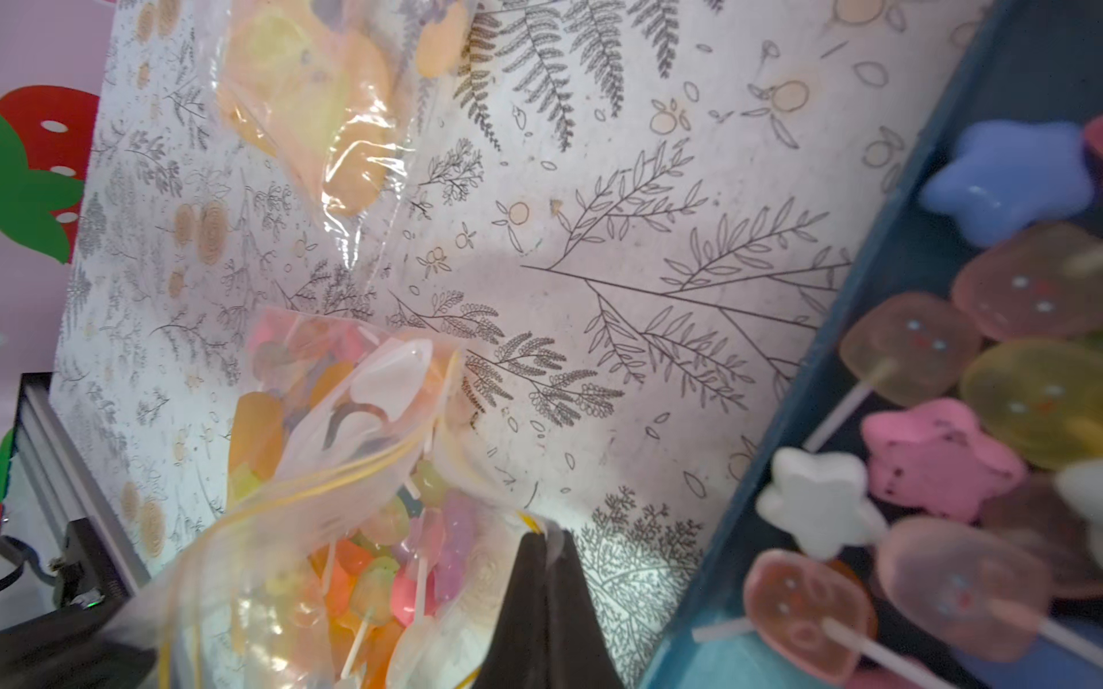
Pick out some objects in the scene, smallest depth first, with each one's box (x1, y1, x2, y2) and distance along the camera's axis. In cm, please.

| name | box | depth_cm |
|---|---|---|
| translucent lollipop | [877, 517, 1103, 667] | 7.1 |
| pink star candy | [861, 398, 1027, 523] | 7.6 |
| translucent lollipop | [803, 292, 982, 452] | 8.4 |
| translucent lollipop | [693, 550, 952, 689] | 8.4 |
| white star candy | [756, 447, 888, 561] | 8.6 |

